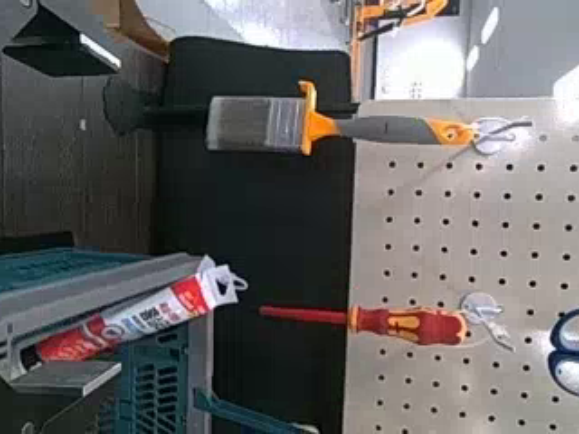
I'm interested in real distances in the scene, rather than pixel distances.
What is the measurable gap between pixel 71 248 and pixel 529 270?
1.512ft

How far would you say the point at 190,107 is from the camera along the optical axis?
1.573ft

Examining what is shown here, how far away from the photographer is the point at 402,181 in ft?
1.342

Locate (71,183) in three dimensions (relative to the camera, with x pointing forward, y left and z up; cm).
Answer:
(41.9, 22.5, 3.5)

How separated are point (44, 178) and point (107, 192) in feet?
0.233

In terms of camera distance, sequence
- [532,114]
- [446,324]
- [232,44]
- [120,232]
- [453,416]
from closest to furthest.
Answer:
1. [446,324]
2. [532,114]
3. [453,416]
4. [120,232]
5. [232,44]

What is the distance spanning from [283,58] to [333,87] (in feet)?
0.258

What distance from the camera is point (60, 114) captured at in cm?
40.4

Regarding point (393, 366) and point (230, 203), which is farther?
point (230, 203)

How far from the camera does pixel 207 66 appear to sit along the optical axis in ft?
1.685

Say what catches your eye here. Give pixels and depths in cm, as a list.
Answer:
- brush [342, 127]: 34.1 cm

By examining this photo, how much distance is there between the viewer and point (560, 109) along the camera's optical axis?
36.6 cm

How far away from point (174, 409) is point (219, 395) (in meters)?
0.139

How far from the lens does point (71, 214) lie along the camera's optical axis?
42.0 centimetres

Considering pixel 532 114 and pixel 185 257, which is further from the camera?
pixel 532 114

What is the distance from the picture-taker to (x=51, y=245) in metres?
0.403

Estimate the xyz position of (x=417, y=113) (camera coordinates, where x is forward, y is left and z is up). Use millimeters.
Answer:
(400, -132, 108)

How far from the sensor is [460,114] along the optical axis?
0.390 meters
